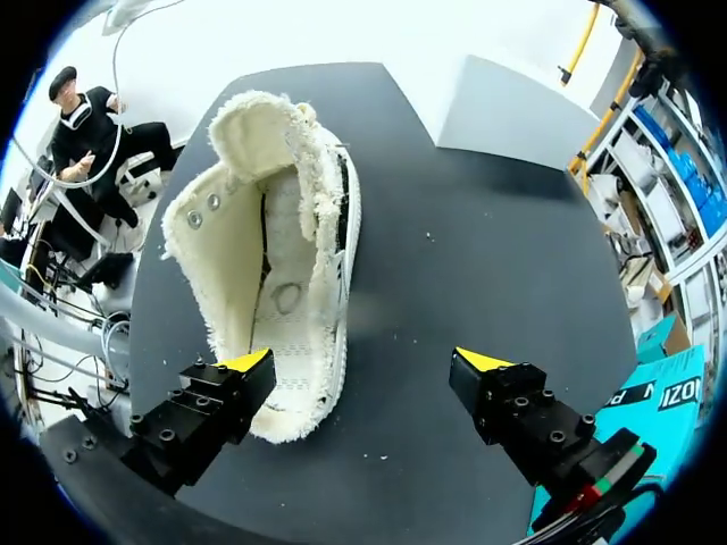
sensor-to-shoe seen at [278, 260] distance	18.4 cm
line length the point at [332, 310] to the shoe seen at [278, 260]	8.9 cm
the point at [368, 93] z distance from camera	32.9 cm
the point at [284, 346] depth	15.8 cm
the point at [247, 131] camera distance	10.1 cm
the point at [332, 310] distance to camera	11.7 cm
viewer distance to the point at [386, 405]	15.5 cm
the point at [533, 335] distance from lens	18.2 cm
